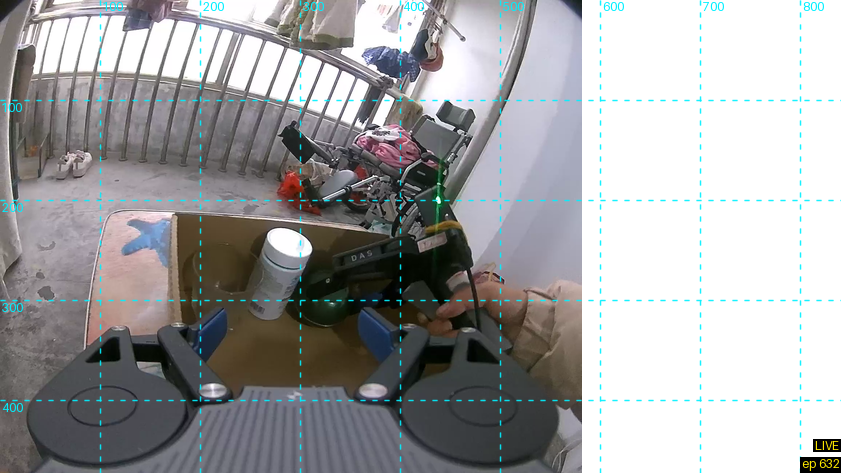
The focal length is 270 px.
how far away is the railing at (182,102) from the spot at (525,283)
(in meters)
2.304
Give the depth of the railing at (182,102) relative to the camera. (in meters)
1.459
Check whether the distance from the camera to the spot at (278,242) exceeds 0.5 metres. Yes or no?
no
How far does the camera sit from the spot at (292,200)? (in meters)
1.778
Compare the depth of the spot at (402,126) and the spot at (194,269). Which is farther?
spot at (402,126)
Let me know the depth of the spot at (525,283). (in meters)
1.055
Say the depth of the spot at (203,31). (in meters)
1.193
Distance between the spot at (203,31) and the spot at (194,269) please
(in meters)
1.697
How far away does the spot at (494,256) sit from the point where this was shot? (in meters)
1.064
